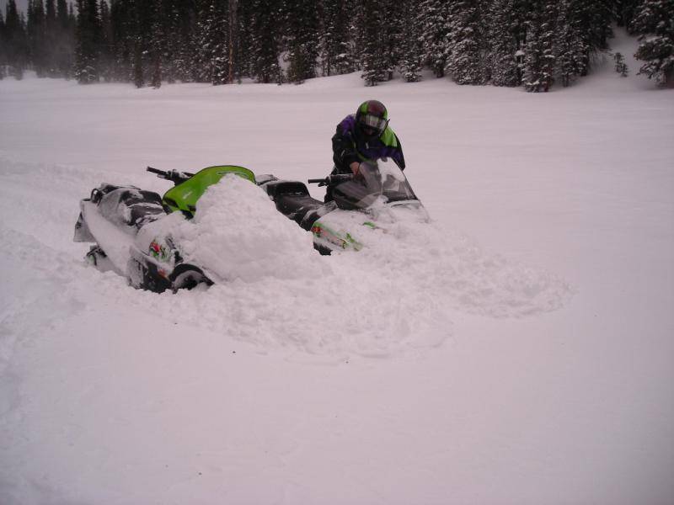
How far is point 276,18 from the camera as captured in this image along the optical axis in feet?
131

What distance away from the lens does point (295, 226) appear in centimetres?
366

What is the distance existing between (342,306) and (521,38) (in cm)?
3120

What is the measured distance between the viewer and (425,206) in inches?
290

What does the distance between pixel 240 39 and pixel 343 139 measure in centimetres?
4255

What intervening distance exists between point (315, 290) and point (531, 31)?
2766 centimetres

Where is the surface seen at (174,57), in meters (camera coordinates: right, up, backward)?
(-19.31, 23.22, -51.06)

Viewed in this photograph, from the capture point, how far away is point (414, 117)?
1780cm

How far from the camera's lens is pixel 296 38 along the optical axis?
39.9m

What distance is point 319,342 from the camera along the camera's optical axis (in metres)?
2.80

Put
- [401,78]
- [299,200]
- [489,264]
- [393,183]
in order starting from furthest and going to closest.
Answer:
[401,78] → [299,200] → [393,183] → [489,264]

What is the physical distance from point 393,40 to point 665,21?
1959 cm

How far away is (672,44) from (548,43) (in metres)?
6.05

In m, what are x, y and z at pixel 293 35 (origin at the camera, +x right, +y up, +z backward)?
(-4.11, 20.56, -40.66)

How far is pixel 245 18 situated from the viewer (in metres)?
42.3

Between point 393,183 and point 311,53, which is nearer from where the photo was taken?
point 393,183

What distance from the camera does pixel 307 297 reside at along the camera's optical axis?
3184 millimetres

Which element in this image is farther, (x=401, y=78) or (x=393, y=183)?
(x=401, y=78)

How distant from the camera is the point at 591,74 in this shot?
973 inches

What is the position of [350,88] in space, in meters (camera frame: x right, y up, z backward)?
(0.98, 11.60, -30.36)

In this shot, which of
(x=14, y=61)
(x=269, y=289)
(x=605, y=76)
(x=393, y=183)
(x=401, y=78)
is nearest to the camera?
(x=269, y=289)

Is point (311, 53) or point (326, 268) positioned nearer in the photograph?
point (326, 268)

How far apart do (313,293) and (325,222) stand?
1.80 meters
